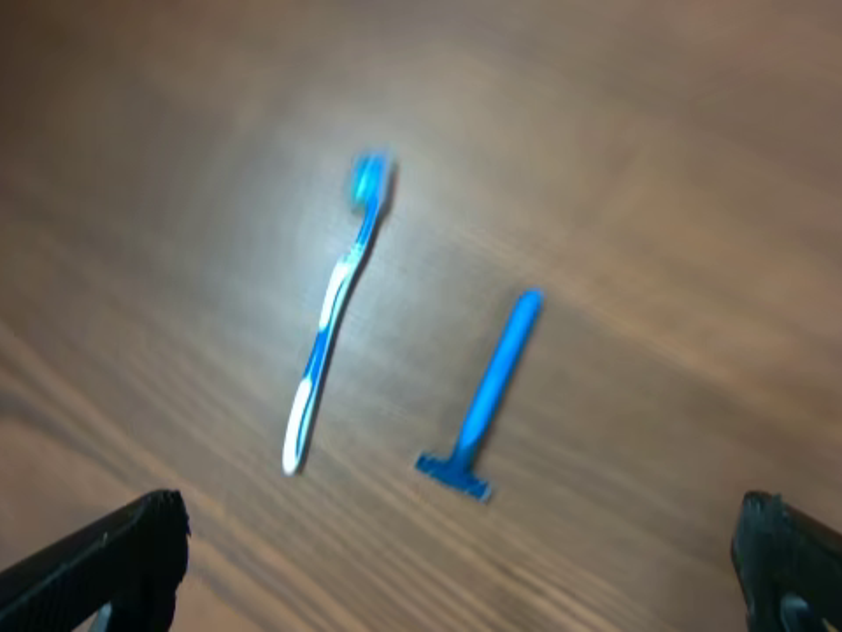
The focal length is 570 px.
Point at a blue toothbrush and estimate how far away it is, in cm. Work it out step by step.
Pixel: (371, 167)
Edge pixels: (294, 475), (378, 154)
Apparent span = sqrt((378 - 294)^2 + (475 - 154)^2) = 332 px
Physical span ≈ 19.0 cm
Distance = focal length * physical span / apparent span = 570 * 19.0 / 332 = 32.6 cm
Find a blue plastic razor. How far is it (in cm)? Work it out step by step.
Pixel: (449, 471)
Edge pixels: (449, 486), (543, 297)
Apparent span = sqrt((543 - 449)^2 + (486 - 297)^2) = 211 px
Physical span ≈ 11.5 cm
Distance = focal length * physical span / apparent span = 570 * 11.5 / 211 = 31.1 cm
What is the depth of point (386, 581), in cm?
30.0
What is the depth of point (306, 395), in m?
0.315
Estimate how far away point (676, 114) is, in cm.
34.2
